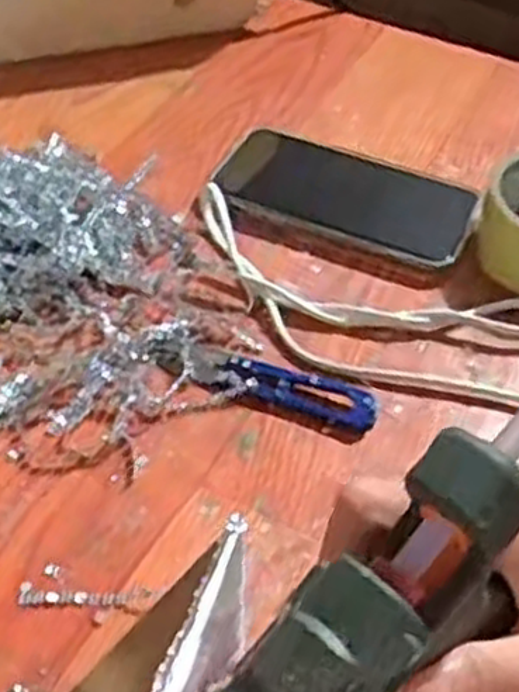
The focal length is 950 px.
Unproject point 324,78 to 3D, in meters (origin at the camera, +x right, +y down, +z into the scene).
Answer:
(0.047, -0.196, 0.708)

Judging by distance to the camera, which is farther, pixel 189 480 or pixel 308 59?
pixel 308 59

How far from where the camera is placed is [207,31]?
0.729 m

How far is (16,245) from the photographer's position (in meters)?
0.504

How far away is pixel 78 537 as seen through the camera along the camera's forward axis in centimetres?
40.6

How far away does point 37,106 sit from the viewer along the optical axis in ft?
2.118

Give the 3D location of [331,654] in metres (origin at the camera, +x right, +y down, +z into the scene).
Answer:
(0.015, 0.065, 0.198)

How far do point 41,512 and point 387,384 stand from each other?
0.179m

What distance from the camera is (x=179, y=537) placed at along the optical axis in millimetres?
407

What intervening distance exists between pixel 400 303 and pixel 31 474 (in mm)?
227

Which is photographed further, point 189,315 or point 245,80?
point 245,80

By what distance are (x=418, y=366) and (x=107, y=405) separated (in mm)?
158

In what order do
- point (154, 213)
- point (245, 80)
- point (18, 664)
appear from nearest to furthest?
point (18, 664)
point (154, 213)
point (245, 80)

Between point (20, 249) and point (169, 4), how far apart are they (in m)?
0.285

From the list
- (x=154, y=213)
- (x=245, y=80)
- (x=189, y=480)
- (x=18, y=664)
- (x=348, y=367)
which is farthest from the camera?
(x=245, y=80)

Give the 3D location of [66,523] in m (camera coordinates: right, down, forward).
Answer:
(-0.084, 0.078, 0.411)

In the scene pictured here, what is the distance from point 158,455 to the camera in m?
0.438

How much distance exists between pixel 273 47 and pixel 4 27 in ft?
0.657

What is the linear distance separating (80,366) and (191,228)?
13.2 cm

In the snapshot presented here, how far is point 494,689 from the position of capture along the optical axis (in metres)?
0.236

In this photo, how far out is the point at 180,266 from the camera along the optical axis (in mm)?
525

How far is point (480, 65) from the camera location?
73.0 cm

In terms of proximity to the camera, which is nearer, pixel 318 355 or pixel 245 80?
pixel 318 355
